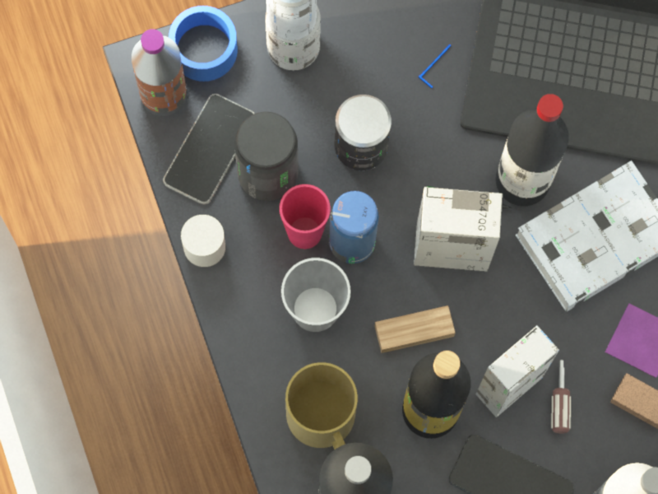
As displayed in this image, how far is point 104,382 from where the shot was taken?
10.859 ft

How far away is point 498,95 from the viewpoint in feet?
8.564

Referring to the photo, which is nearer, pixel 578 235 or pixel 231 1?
pixel 578 235

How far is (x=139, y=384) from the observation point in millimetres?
3310

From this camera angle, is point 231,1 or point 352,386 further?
point 231,1

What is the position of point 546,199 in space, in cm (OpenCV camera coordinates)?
(29.9, -6.5, 258.3)

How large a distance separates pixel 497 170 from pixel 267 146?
1.112 feet

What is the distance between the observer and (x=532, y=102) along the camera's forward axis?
8.557 feet

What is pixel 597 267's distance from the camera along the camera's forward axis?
252.2cm

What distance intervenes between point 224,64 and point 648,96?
1.936 ft

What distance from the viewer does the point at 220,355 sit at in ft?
8.263

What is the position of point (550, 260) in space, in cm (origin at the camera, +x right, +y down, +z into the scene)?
(29.8, 1.8, 252.4)

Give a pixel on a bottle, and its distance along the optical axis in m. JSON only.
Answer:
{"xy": [159, 73], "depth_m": 2.464}

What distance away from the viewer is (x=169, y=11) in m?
3.500

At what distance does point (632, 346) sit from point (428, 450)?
311mm

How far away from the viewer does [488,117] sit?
2.601 m

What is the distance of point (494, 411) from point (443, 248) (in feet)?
0.745

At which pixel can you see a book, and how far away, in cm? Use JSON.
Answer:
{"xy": [595, 236], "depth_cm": 253.4}

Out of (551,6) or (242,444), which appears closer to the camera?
(242,444)
